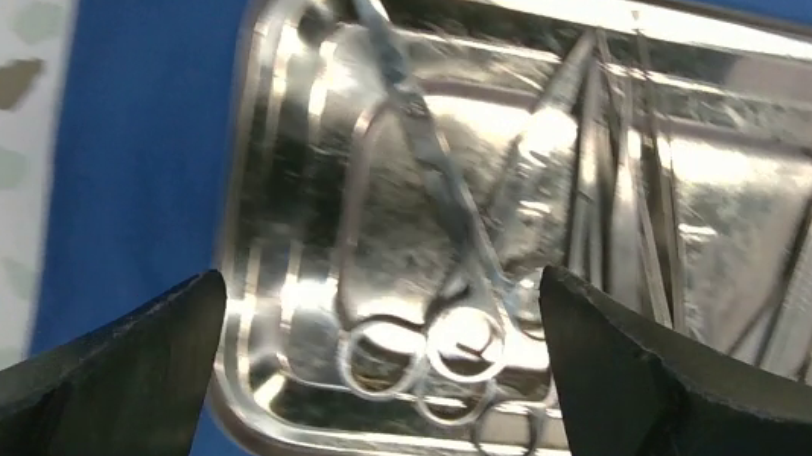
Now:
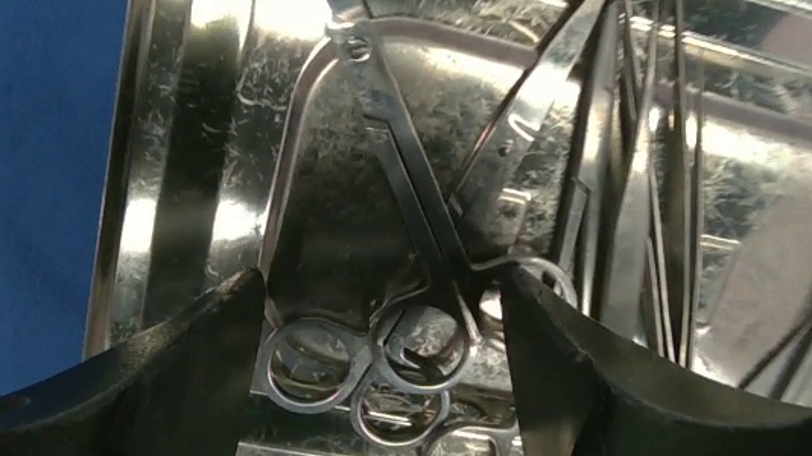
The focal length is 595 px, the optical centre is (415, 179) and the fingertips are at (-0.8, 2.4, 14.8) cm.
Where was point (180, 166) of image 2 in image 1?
[272, 205]
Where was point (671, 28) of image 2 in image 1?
[640, 71]
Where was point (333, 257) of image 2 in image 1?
[393, 269]
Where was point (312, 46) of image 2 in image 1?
[370, 105]
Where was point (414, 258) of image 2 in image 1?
[457, 267]
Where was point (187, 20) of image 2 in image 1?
[276, 92]
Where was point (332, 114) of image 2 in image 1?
[386, 156]
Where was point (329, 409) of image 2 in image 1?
[396, 397]
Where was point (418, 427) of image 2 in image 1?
[470, 408]
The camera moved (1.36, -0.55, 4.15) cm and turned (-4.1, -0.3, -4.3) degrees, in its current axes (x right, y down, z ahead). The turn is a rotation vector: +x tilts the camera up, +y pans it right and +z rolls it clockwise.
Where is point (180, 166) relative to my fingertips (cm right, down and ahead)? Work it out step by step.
Match in image 1: (272, 205)
Lens distortion: small
Without the rotation = (272, 205) rotated by (4.1, 0.3, 4.3) degrees = (275, 152)
Disparity in x = 275 - 180 = 95 px
Pixels from centre = 275 - 415 = -140 px
Depth = (focal length * move right - pixels from centre * move ahead) / disparity = (595 * 1.36 - (-140) * 4.15) / 95 = (809.2 - (-581)) / 95 = 1390.2 / 95 = 14.6 cm
Right of the camera = (x - centre x) * depth / focal length = (180 - 415) * 14.6 / 595 = -5.8 cm
Down from the camera = (y - centre y) * depth / focal length = (166 - 179) * 14.6 / 595 = -0.3 cm
Offset = (right, down, depth) - fingertips = (-5.8, -0.3, 14.6) - (-0.8, 2.4, 14.8) = (-5.0, -2.7, -0.2) cm
Would the fingertips close on that exact spot? no
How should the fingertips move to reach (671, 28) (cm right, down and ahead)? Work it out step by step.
Match in image 1: (640, 71)
Lens distortion: small
Without the rotation = (640, 71) rotated by (4.1, 0.3, 4.3) degrees = (656, 44)
Disparity in y = 44 - 28 = 16 px
Pixels from centre = 44 - 179 = -135 px
Depth = (focal length * move down - pixels from centre * move ahead) / disparity = (595 * (-0.55) - (-135) * 4.15) / 16 = (-327.25 - (-560.25)) / 16 = 233 / 16 = 14.6 cm
Right of the camera = (x - centre x) * depth / focal length = (671 - 415) * 14.6 / 595 = 6.3 cm
Down from the camera = (y - centre y) * depth / focal length = (28 - 179) * 14.6 / 595 = -3.7 cm
Offset = (right, down, depth) - fingertips = (6.3, -3.7, 14.6) - (-0.8, 2.4, 14.8) = (7.1, -6.1, -0.2) cm
Would the fingertips close on that exact spot? no
